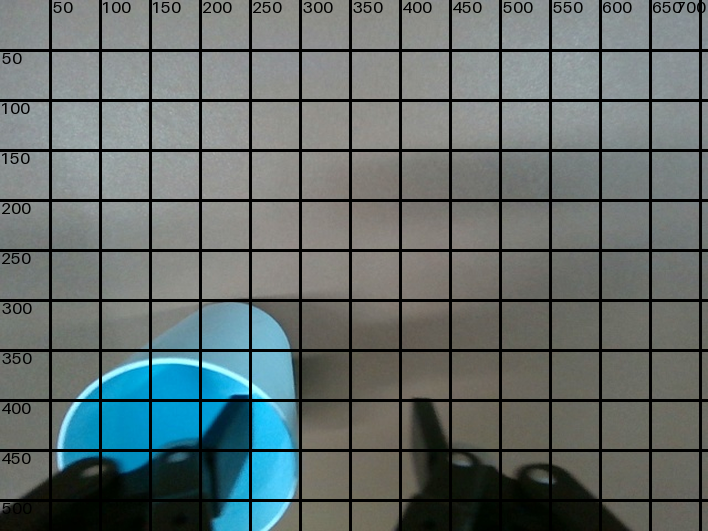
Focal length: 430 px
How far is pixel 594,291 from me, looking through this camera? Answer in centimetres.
About 22.1 cm.
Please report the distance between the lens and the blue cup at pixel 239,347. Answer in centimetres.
Looks like 15.0 cm.
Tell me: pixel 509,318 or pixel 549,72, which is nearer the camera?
Closer: pixel 549,72
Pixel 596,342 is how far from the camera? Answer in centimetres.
That's 22.9 cm.
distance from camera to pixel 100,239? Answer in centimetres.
I'd estimate 20.1 cm.
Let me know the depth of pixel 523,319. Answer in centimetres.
It's roughly 22.3 cm from the lens.
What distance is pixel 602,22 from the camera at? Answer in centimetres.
It's roughly 18.8 cm from the lens.
